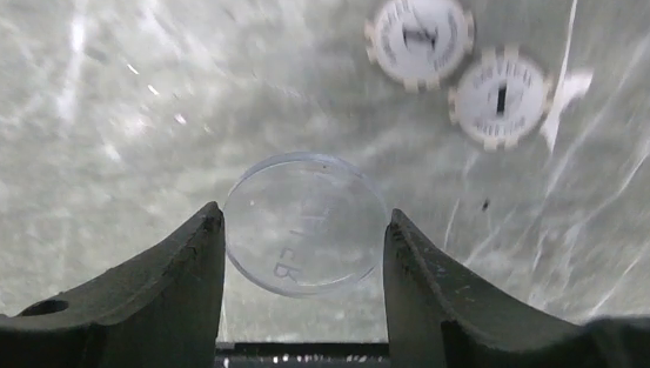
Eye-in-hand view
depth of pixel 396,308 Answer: About 11.4 cm
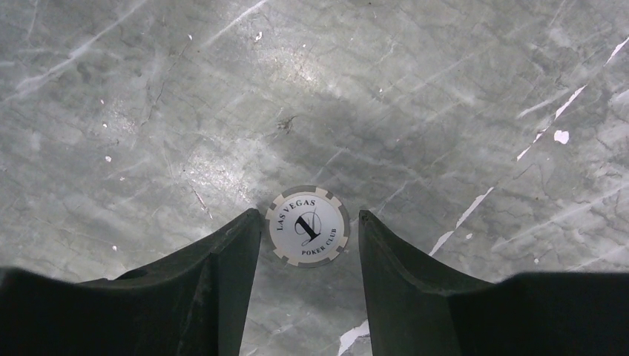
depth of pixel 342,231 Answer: About 15.3 cm
